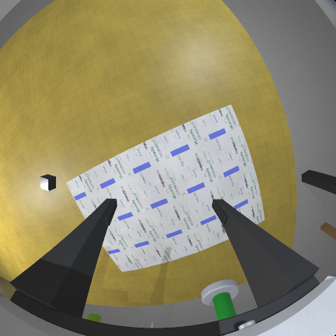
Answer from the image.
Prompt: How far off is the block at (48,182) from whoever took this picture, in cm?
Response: Around 19.9 centimeters.

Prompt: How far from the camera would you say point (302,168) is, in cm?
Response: Around 117.5 centimeters.

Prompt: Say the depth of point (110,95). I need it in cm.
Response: Around 20.0 centimeters.

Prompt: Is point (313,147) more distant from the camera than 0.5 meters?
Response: Yes.

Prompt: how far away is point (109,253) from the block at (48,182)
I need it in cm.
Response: Around 17.4 centimeters.

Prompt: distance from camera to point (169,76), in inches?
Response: Around 7.7 inches.

